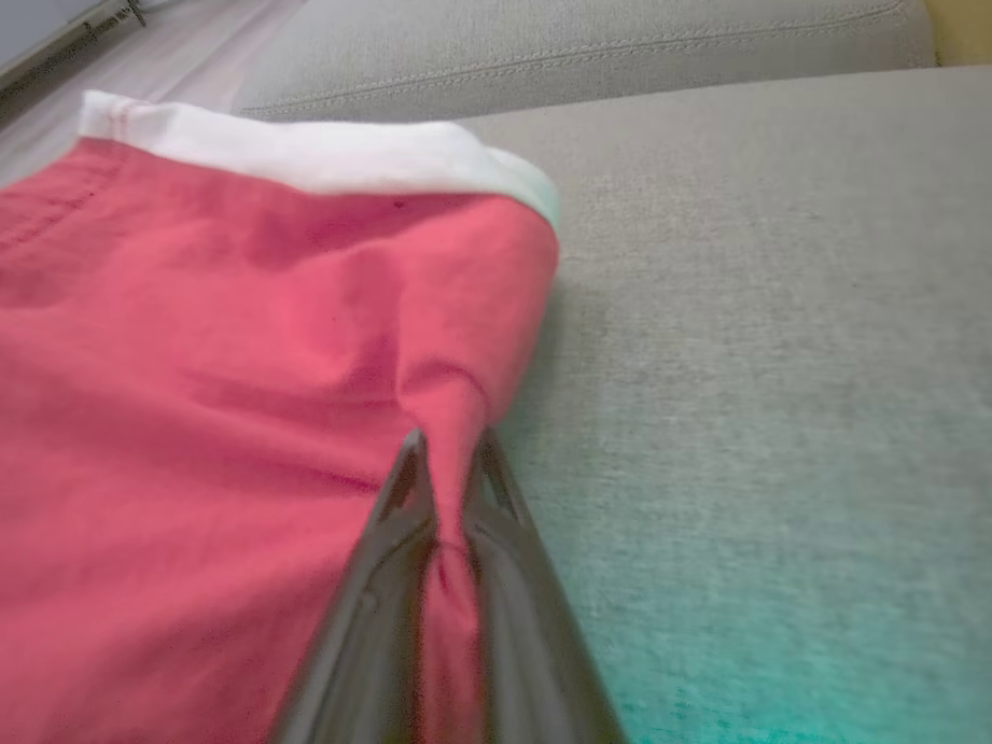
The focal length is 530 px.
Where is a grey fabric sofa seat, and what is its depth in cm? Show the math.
Location: (416, 42)
Edge pixels: (270, 44), (932, 44)
Span in pixels = 932 - 270 = 662 px
True span ≈ 51.1 cm
Distance = focal length × true span / span in pixels = 530 × 51.1 / 662 = 40.9 cm
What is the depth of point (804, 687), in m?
0.08
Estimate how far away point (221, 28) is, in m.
2.05
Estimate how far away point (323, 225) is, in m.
0.14
